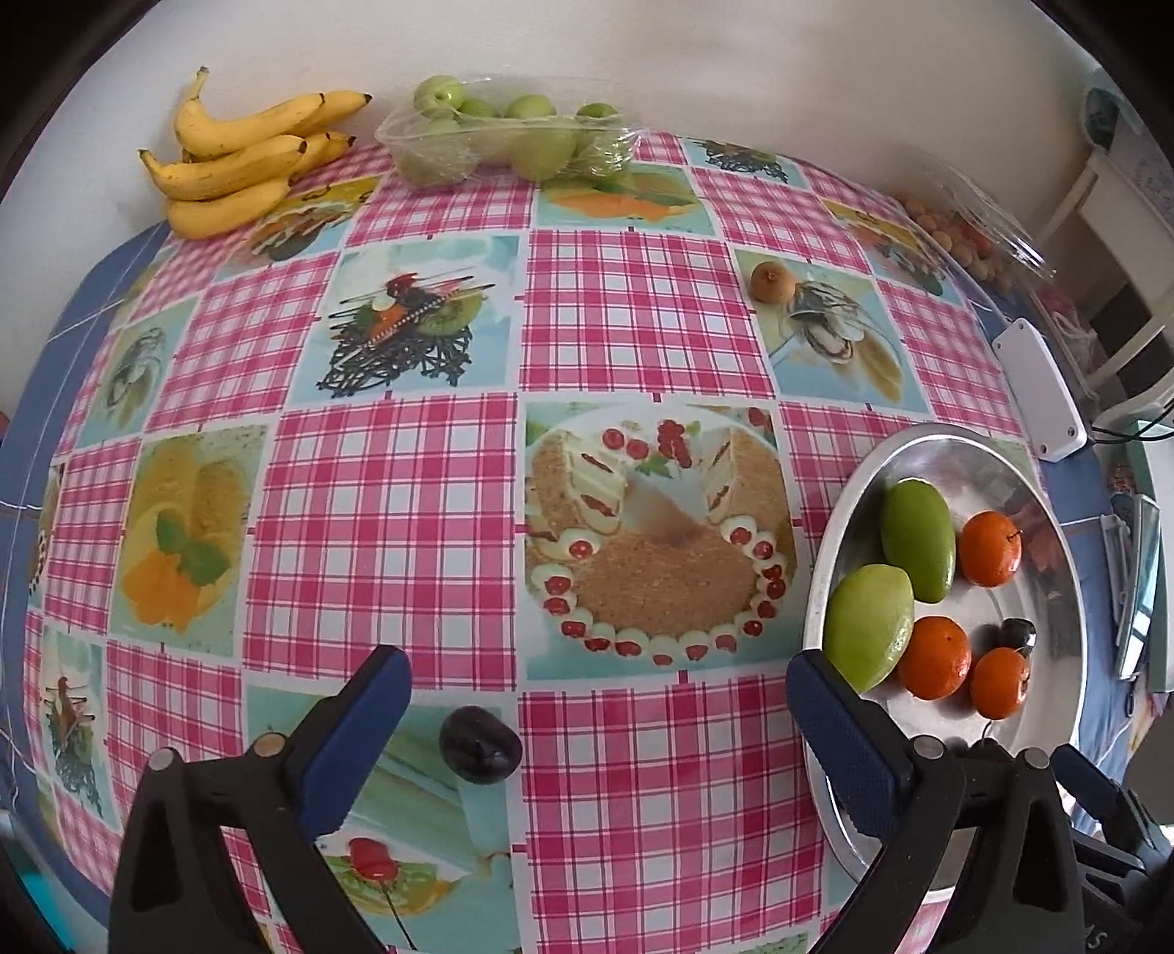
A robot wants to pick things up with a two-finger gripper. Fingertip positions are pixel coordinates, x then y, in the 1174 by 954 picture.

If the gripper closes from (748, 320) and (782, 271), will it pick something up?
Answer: Yes

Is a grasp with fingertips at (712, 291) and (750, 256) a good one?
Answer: No

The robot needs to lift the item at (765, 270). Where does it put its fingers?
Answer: [[728, 267], [808, 321]]

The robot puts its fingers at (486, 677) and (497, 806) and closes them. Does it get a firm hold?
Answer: Yes

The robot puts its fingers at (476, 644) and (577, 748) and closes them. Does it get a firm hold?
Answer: No

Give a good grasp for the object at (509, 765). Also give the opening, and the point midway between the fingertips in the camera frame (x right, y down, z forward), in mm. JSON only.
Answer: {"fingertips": [[429, 693], [534, 791]], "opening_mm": 51, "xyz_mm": [-40, 79, 140]}

